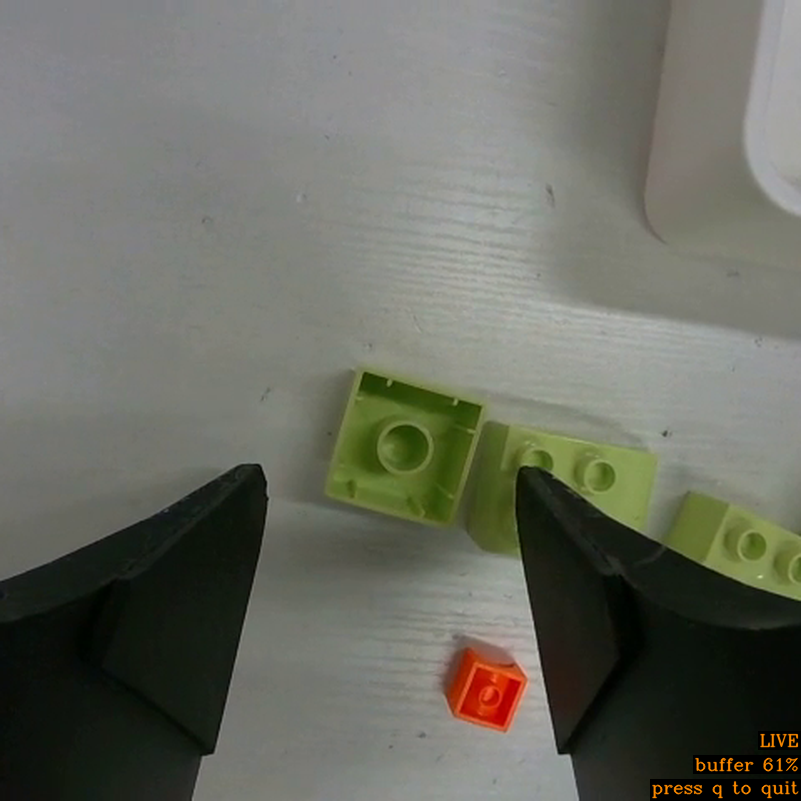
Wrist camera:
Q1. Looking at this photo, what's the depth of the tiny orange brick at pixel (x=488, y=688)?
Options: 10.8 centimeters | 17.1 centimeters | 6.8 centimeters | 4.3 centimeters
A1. 17.1 centimeters

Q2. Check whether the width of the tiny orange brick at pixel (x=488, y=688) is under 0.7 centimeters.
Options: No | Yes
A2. No

